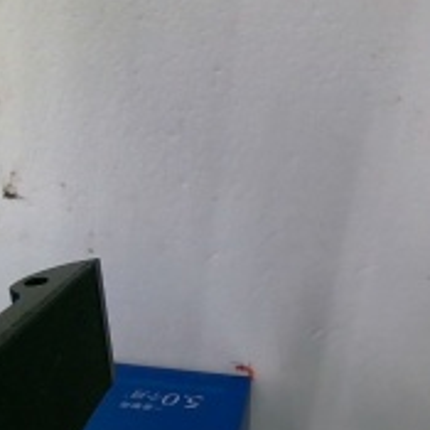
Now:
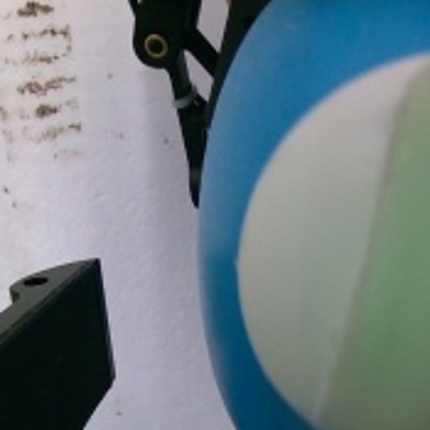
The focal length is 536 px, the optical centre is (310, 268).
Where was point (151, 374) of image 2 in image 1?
[133, 208]
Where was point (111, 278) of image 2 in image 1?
[98, 85]
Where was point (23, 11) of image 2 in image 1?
out of view
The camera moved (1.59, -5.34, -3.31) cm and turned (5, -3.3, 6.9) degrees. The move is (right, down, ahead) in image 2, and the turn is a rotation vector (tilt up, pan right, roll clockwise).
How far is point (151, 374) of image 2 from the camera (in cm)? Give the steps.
In image 1: (133, 208)
Lens distortion: small
Corrected for the turn = (133, 208) rotated by (-5, 3.3, -6.9) degrees = (164, 275)
Shift in y = 275 - 374 = -99 px
Pixels from centre = 275 - 268 = 7 px
Depth = (focal length * move down - pixels from centre * move ahead) / shift = (536 * (-5.34) - 7 * (-3.31)) / (-99) = (-2862.24 - (-23.17)) / (-99) = -2839.07 / (-99) = 28.7 cm
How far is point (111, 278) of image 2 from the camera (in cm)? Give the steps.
In image 1: (98, 85)
Lens distortion: small
Corrected for the turn = (98, 85) rotated by (-5, 3.3, -6.9) degrees = (121, 163)
Shift in y = 163 - 278 = -115 px
Pixels from centre = 163 - 268 = -105 px
Depth = (focal length * move down - pixels from centre * move ahead) / shift = (536 * (-5.34) - (-105) * (-3.31)) / (-115) = (-2862.24 - 347.55) / (-115) = -3209.79 / (-115) = 27.9 cm
